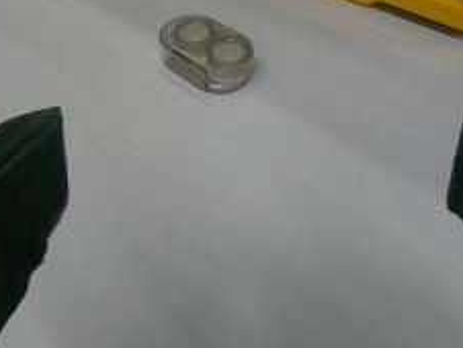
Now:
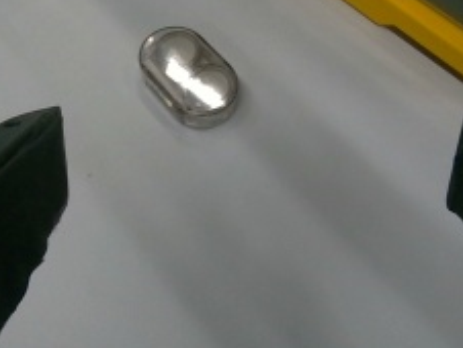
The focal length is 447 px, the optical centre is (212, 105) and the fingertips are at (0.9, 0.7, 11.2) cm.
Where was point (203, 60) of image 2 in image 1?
[219, 35]
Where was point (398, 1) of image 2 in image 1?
out of view
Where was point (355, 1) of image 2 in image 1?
out of view
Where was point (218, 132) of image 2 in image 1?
[239, 94]
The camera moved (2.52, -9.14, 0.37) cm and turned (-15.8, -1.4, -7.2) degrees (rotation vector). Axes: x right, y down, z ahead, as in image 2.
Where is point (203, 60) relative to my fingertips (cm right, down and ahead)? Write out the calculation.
In image 1: (219, 35)
Lens distortion: small
With the camera's turn undone = (219, 35) rotated by (15.8, 1.4, 7.2) degrees = (249, -98)
Shift in y = -98 − 60 = -158 px
Pixels from centre = -98 − 105 = -203 px
Depth = (focal length × move down − pixels from centre × move ahead) / shift = (447 × (-9.14) − (-203) × 0.37) / (-158) = (-4085.58 − (-75.11)) / (-158) = -4010.47 / (-158) = 25.4 cm
Right of the camera = (x − centre x) × depth / focal length = (203 − 212) × 25.4 / 447 = -0.5 cm
Down from the camera = (y − centre y) × depth / focal length = (60 − 105) × 25.4 / 447 = -2.6 cm
Offset = (right, down, depth) − fingertips = (-0.5, -2.6, 25.4) − (0.9, 0.7, 11.2) = (-1.4, -3.3, 14.2) cm
Between the fingers? no
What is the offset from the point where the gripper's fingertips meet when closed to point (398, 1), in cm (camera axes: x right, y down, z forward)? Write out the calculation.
In image 1: out of view, so can't triangulate
Depth ≈ 26.9 cm
Right of the camera ≈ 11.3 cm
Down from the camera ≈ -6.4 cm
Offset = (right, down, depth) − fingertips = (11.3, -6.4, 26.9) − (0.9, 0.7, 11.2) = (10.4, -7.1, 15.7) cm
Between the fingers? no
